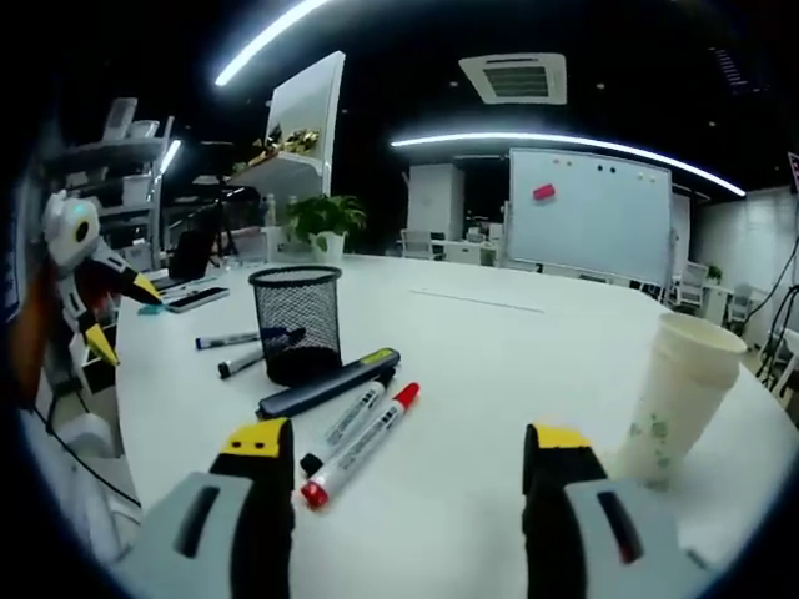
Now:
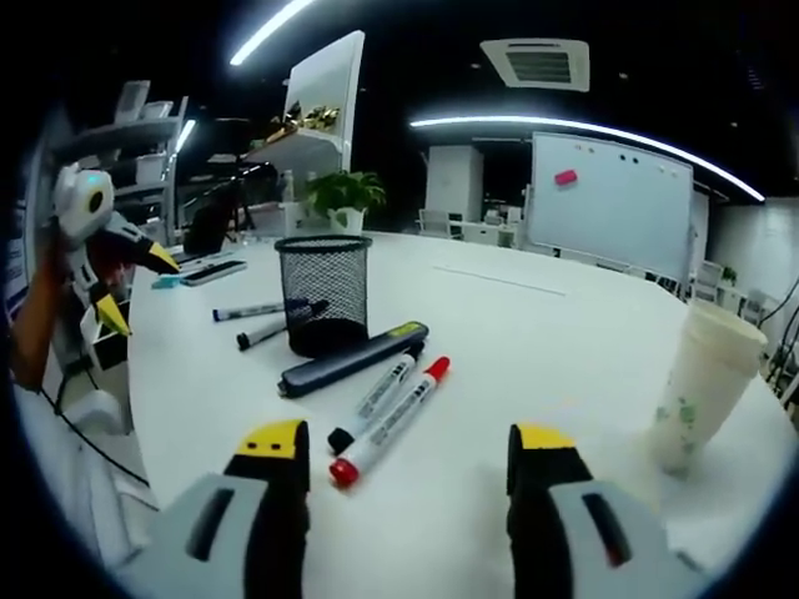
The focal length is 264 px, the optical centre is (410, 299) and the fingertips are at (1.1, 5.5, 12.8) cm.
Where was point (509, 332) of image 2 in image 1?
[484, 353]
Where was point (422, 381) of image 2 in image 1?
[390, 407]
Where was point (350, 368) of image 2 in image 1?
[322, 396]
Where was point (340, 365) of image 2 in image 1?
[313, 393]
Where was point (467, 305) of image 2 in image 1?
[442, 328]
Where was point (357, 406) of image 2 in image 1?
[326, 433]
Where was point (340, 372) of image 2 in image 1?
[313, 400]
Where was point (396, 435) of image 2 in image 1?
[363, 460]
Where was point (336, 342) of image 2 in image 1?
[311, 370]
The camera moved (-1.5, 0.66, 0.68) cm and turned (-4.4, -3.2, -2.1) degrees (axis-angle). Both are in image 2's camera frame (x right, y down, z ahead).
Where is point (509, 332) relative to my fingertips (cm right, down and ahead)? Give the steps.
Match in image 1: (484, 353)
Lens distortion: too large to triangulate
Depth by eye: about 28.7 cm
Right of the camera: about 11.4 cm
Down from the camera: about 3.8 cm
Offset = (right, down, depth) - fingertips = (11.4, 3.8, 28.7) - (1.1, 5.5, 12.8) = (10.3, -1.7, 15.9) cm
Between the fingers? no
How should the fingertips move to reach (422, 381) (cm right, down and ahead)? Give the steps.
Match in image 1: (390, 407)
Lens distortion: too large to triangulate
Depth by eye: about 17.6 cm
Right of the camera = (x - centre x) * depth / focal length = (422 - 410) * 17.6 / 264 = 0.8 cm
Down from the camera = (y - centre y) * depth / focal length = (381 - 299) * 17.6 / 264 = 5.5 cm
Offset = (right, down, depth) - fingertips = (0.8, 5.5, 17.6) - (1.1, 5.5, 12.8) = (-0.3, 0.0, 4.8) cm
Between the fingers? no
